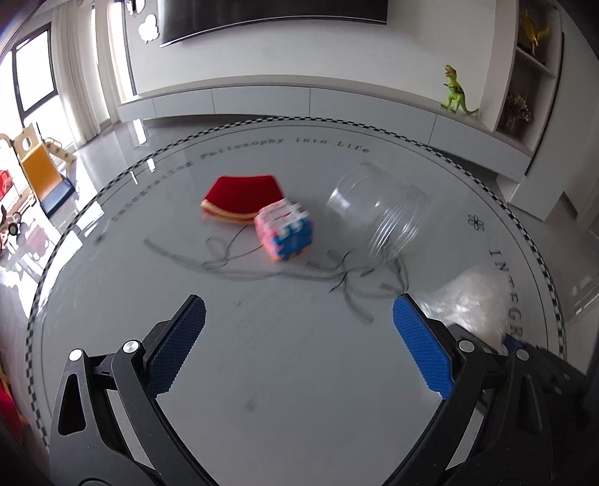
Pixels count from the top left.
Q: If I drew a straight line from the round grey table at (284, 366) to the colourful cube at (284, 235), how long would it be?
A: 106 millimeters.
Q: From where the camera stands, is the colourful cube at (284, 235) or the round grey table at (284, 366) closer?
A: The round grey table.
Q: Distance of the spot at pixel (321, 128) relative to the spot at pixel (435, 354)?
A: 452 millimeters.
